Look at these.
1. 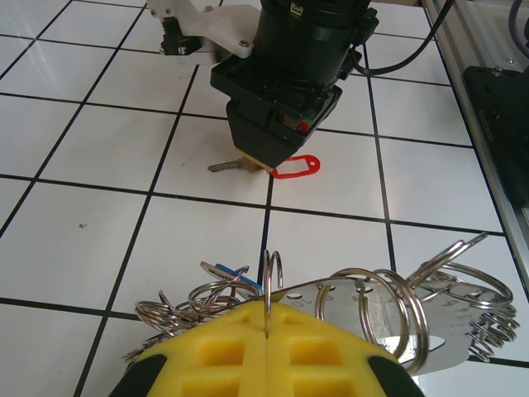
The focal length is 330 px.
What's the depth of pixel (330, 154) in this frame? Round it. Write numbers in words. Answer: Thirty-one centimetres
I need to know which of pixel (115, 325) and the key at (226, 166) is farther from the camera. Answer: The key at (226, 166)
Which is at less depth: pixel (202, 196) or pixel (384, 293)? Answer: Pixel (384, 293)
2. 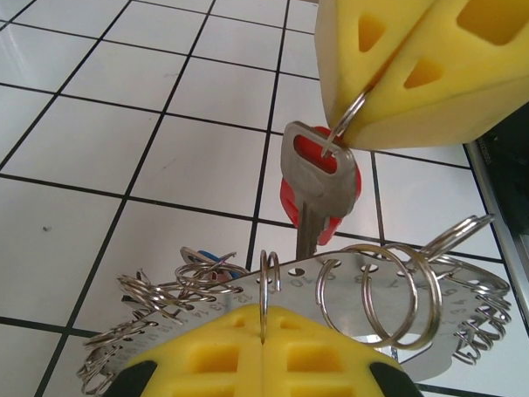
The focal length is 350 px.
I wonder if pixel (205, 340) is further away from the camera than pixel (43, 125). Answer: No
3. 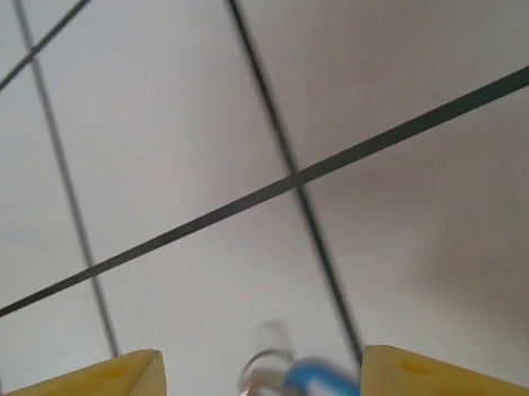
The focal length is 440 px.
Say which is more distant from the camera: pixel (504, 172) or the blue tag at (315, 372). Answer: The blue tag at (315, 372)
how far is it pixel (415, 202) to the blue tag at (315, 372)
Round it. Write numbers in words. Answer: Six centimetres
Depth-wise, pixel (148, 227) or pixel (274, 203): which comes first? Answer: Pixel (274, 203)
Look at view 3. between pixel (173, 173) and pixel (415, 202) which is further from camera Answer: Pixel (173, 173)
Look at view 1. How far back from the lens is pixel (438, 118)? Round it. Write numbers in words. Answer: Thirty-five centimetres
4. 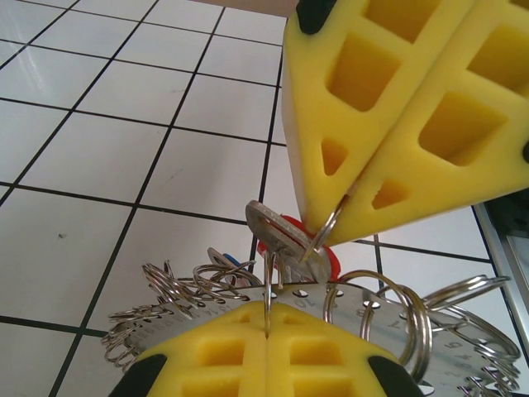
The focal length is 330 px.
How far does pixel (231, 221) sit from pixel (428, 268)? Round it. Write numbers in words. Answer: Sixteen centimetres
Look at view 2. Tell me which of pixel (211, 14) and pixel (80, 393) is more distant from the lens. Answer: Pixel (211, 14)
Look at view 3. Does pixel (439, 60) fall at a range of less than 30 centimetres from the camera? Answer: Yes
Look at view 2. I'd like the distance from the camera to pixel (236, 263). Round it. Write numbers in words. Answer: Twenty-four centimetres
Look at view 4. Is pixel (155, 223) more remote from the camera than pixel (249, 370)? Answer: Yes
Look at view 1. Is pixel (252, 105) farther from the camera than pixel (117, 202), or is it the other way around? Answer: Pixel (117, 202)
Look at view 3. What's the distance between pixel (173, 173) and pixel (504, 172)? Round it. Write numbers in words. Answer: Ten centimetres
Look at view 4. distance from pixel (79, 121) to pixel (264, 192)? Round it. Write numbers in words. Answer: Twenty centimetres
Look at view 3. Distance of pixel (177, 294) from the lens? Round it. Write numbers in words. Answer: Fifteen centimetres
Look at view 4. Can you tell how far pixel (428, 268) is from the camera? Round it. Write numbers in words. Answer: Twenty-six centimetres
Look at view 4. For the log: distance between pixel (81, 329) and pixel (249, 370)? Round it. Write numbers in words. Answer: Nineteen centimetres
